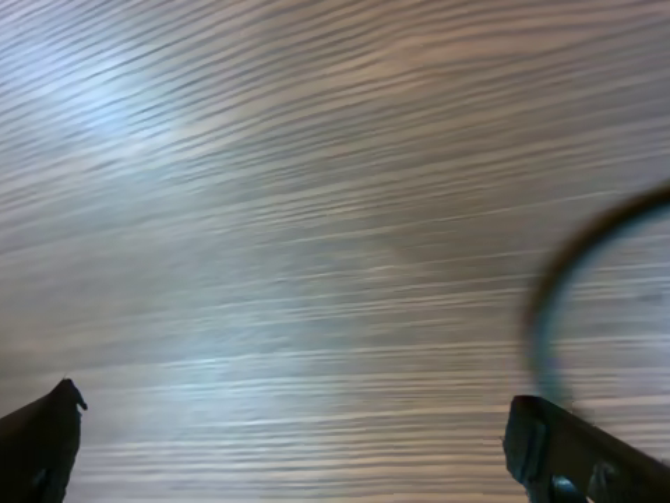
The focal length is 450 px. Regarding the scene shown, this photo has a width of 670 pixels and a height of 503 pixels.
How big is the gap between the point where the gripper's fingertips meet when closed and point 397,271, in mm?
77

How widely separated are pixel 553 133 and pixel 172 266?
0.140 metres

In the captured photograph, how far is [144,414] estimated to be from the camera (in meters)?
0.214

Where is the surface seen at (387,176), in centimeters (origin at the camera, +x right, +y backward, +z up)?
(1.7, -14.8, 2.4)

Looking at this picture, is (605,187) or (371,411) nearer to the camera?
(605,187)

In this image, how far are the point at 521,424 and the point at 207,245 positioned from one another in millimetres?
120

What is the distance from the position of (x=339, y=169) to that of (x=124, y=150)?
0.080 m

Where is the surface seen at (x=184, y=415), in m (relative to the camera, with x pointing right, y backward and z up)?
(-0.071, -0.209, -0.078)

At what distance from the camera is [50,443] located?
8.0 centimetres

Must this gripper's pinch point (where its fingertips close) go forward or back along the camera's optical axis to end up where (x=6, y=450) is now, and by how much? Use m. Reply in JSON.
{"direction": "back", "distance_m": 0.027}

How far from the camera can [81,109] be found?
156 millimetres

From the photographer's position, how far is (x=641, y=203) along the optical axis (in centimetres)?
13.8

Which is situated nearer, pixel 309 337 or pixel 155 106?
pixel 155 106

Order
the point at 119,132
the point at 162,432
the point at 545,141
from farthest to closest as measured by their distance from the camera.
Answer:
the point at 162,432 > the point at 119,132 > the point at 545,141

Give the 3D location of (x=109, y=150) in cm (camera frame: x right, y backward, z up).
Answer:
(-8.3, -16.0, 3.7)

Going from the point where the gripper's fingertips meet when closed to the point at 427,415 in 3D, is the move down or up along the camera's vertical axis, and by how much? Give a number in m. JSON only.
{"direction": "down", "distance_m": 0.031}

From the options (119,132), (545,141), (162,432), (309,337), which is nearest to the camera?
(545,141)

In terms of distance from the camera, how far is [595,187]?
0.455 feet

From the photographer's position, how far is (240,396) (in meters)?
0.197

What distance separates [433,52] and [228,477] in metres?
0.208

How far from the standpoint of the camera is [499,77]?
0.131 meters

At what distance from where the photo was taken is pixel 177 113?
15.1 cm

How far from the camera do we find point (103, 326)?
196 millimetres

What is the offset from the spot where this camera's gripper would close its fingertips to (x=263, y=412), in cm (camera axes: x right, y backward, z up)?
(-2.4, -10.4, -3.7)

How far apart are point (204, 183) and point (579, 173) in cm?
12.0

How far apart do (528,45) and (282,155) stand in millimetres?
78

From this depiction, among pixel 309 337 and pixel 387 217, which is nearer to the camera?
pixel 387 217
